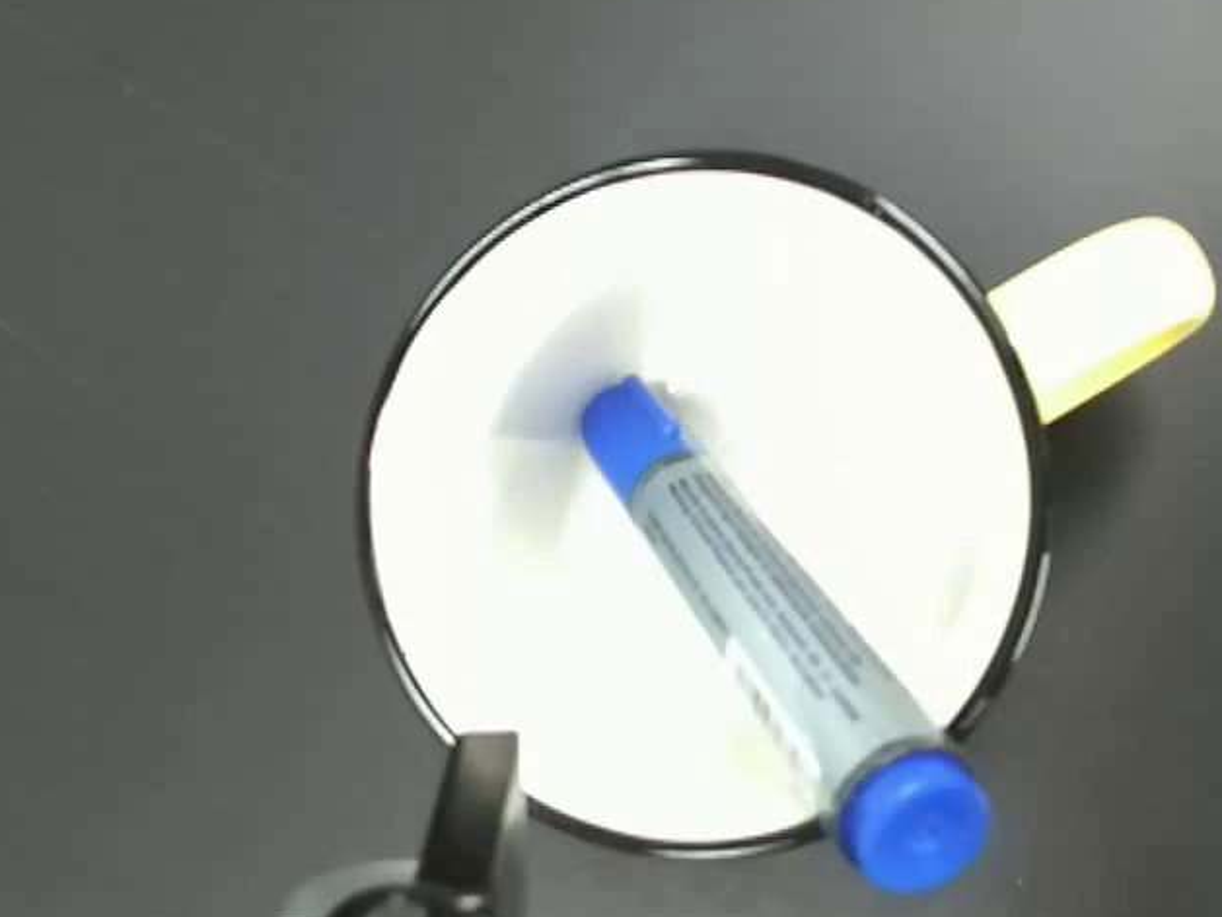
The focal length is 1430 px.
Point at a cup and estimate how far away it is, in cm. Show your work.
Pixel: (722, 273)
Edge pixels: (434, 287), (1034, 618)
Size in the image = sqrt((1034 - 434)^2 + (618 - 287)^2) = 685 px
Actual size: about 9.3 cm
Depth = focal length * actual size / size in the image = 1430 * 9.3 / 685 = 19.4 cm
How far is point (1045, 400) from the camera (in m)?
0.199
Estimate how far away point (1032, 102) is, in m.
0.261
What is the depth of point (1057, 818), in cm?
26.3
